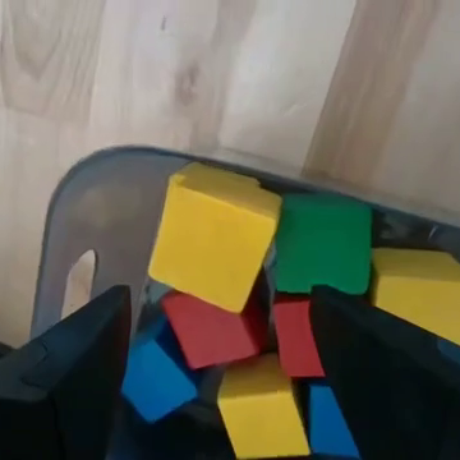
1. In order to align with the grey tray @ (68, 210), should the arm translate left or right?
left
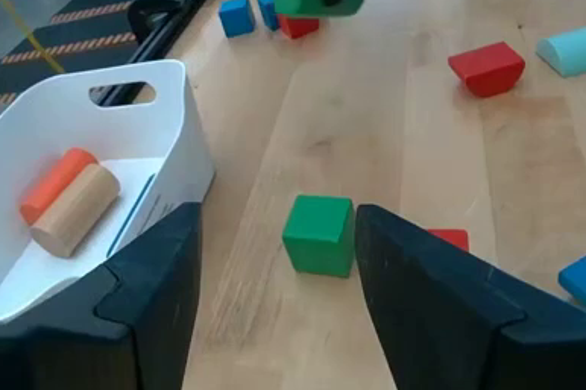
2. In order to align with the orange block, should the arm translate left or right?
left
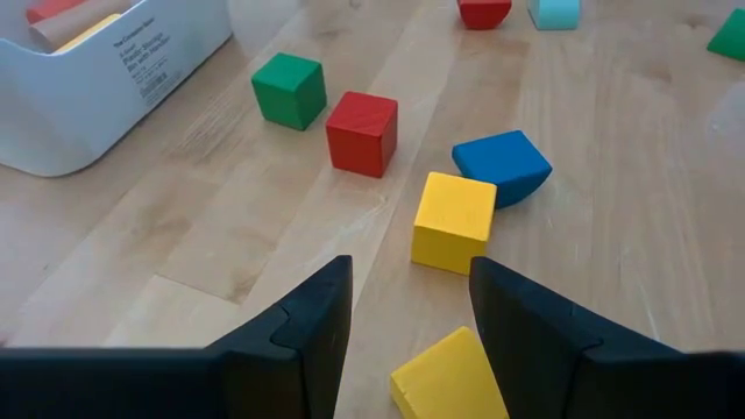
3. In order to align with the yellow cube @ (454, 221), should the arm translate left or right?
right
